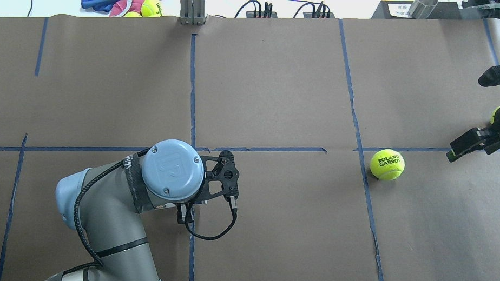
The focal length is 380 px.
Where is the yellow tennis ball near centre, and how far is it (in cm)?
(385, 164), 82.2 cm
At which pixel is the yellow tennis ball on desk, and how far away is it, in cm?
(149, 8), 111.6 cm
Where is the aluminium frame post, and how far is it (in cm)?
(192, 12), 99.2 cm
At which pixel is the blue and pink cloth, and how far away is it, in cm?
(116, 7), 116.9 cm
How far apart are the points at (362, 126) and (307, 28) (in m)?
0.320
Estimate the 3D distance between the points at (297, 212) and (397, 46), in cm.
56.6
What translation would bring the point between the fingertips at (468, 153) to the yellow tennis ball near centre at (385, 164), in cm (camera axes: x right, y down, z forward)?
-15.2, 1.9, 4.0
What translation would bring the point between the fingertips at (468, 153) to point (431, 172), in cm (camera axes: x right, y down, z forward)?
-1.3, 3.3, 10.4
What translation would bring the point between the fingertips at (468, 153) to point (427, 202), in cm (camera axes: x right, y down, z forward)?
-4.0, 10.3, 7.3
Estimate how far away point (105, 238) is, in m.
0.481
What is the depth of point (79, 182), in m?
0.486
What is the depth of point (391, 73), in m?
0.976
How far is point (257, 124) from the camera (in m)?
0.927
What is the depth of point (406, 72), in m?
0.980
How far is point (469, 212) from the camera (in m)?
0.848
